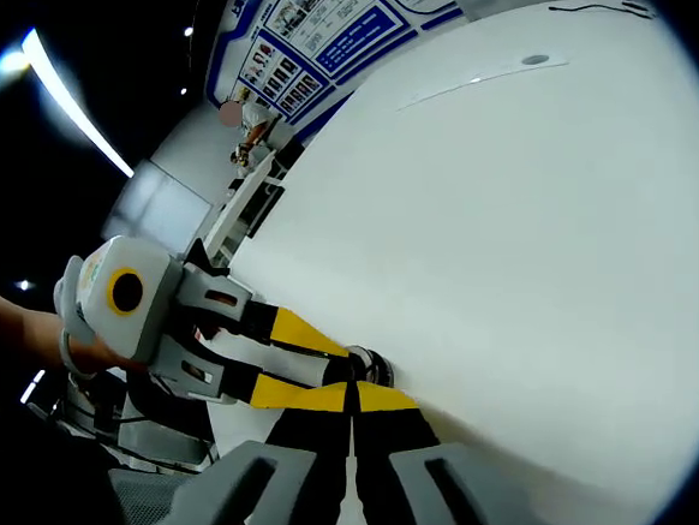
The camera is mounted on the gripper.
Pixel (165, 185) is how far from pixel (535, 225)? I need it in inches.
I get 178.8 in.

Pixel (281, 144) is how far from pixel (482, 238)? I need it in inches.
I get 88.1 in.

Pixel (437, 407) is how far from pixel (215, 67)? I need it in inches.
I get 161.3 in.

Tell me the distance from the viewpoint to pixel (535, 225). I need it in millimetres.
116 mm.

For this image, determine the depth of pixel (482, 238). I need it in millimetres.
That's 140 mm.

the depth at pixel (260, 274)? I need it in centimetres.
Looks like 40.1 cm.

